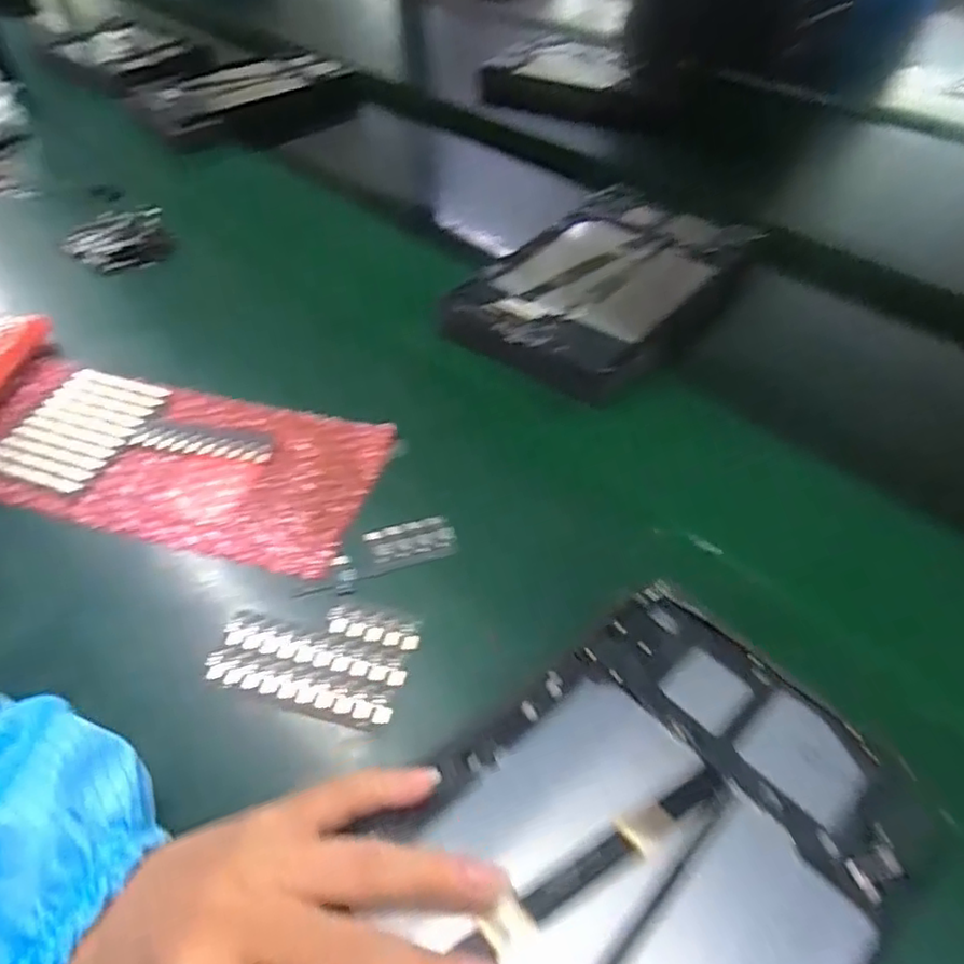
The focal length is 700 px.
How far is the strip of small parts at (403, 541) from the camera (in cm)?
40.4
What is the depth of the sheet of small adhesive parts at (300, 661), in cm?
35.7
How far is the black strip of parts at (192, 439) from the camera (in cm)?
46.1
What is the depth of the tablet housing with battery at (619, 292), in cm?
55.0
